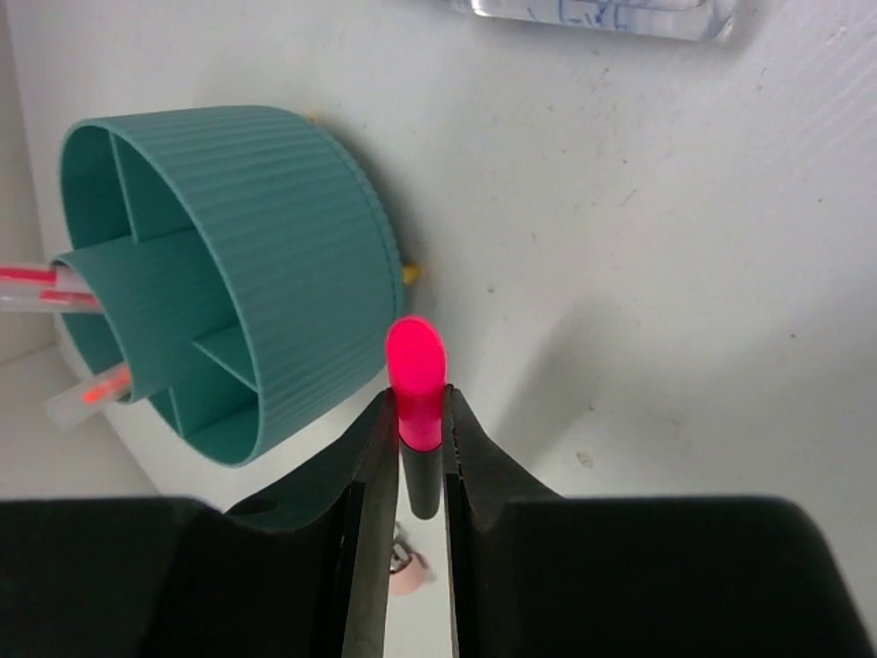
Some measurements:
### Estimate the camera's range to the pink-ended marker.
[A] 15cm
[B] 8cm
[A] 15cm

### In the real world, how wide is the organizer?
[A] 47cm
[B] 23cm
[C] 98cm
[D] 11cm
[D] 11cm

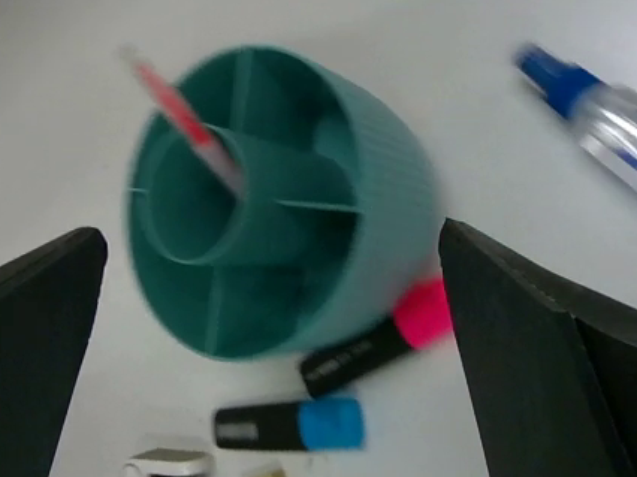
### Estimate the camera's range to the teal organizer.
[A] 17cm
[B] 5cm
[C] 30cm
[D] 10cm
[C] 30cm

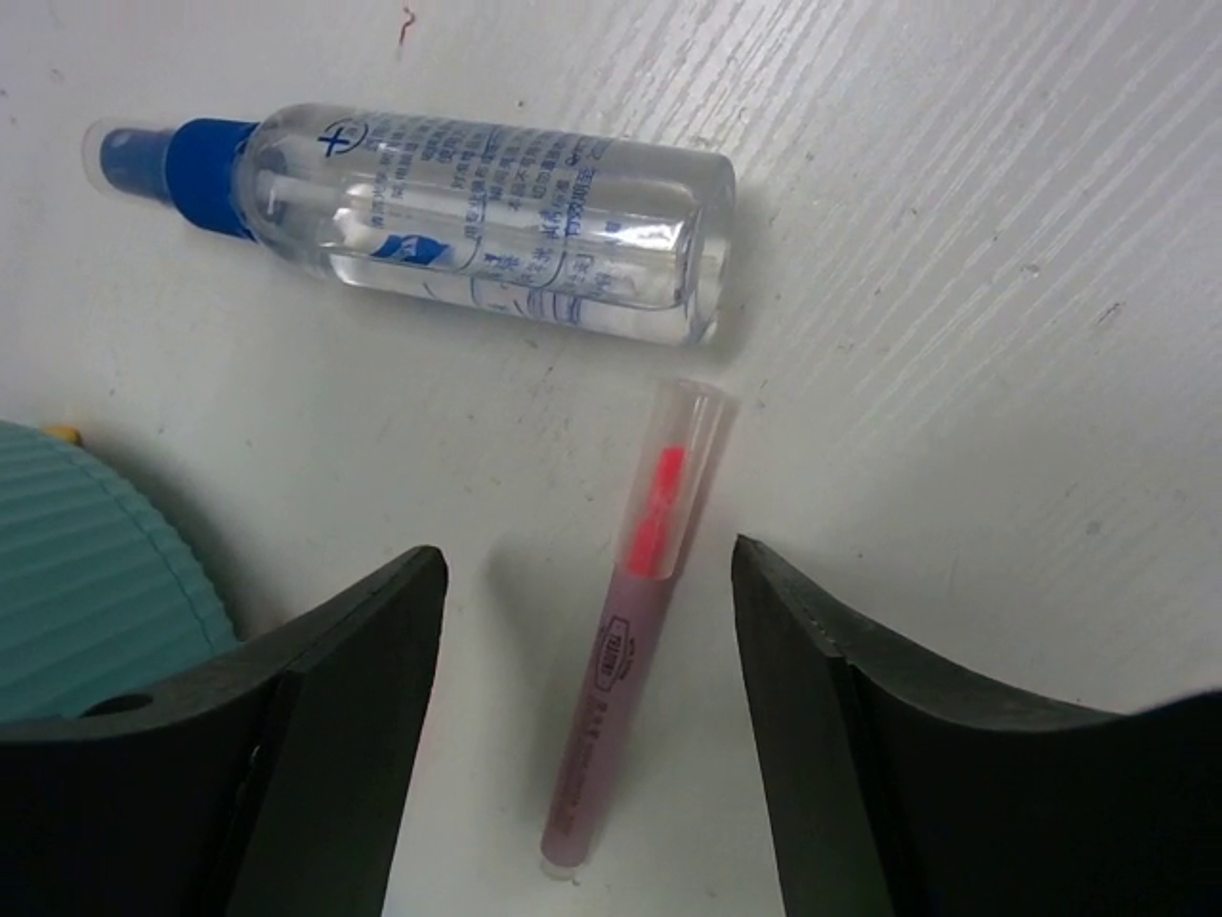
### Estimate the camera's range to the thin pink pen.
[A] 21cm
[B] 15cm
[B] 15cm

